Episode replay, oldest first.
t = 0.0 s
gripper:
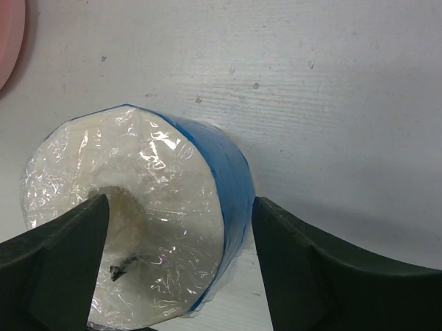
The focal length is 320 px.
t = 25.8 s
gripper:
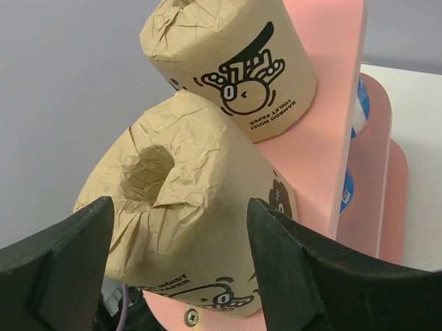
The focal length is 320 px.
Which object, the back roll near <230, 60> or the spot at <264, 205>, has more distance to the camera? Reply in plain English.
Of the back roll near <230, 60> and the spot at <264, 205>, the camera is farther from the back roll near <230, 60>.

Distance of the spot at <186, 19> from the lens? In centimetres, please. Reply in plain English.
The spot at <186, 19> has a depth from the camera of 20.8 centimetres.

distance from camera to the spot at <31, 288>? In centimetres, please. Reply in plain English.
The spot at <31, 288> is at a depth of 6.4 centimetres.

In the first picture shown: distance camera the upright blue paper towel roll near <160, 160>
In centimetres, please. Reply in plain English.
The depth of the upright blue paper towel roll near <160, 160> is 13.8 centimetres.

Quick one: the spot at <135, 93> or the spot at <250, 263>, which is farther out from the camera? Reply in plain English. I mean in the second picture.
Comparing the spot at <250, 263> with the spot at <135, 93>, the object at greater depth is the spot at <135, 93>.

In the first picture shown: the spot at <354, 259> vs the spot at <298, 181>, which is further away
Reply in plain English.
Between the spot at <298, 181> and the spot at <354, 259>, the one that lies farther from the camera is the spot at <298, 181>.

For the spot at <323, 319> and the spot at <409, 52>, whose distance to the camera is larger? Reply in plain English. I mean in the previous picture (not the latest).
As for the spot at <323, 319> and the spot at <409, 52>, the farther away is the spot at <409, 52>.

